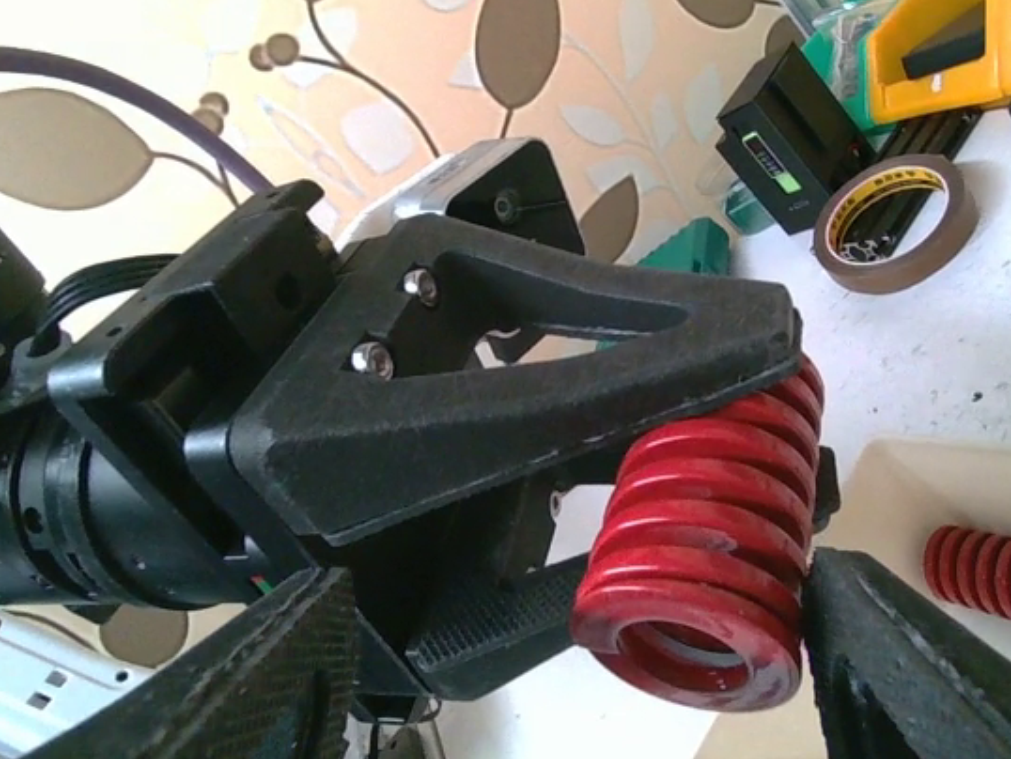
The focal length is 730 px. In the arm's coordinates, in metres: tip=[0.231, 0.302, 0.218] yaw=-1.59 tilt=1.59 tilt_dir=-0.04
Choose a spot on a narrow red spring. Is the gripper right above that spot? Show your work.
Narrow red spring: pixel (688, 594)
Going straight down, the gripper lands at: (610, 630)
Gap right in the picture: about 0.013 m
Gap up in the picture: about -0.004 m
Picture right, in the arm's axes = (cos(yaw), sin(yaw)) = (cos(-1.59), sin(-1.59)) = (-0.019, -1.000)
Picture up, in the arm's axes = (-sin(yaw), cos(yaw)) = (1.000, -0.019)
Move = gap right * picture right + gap up * picture up = 0.013 * (-0.019, -1.000) + (-0.004) * (1.000, -0.019) = (-0.004, -0.013) m
Target = tip + move = (0.231, 0.302) + (-0.004, -0.013) = (0.227, 0.289) m
Distance to move = sqrt((-0.004)^2 + (-0.013)^2) = 0.014 m
Lined up (within 0.02 m)? 0.014 < 0.02, so yes
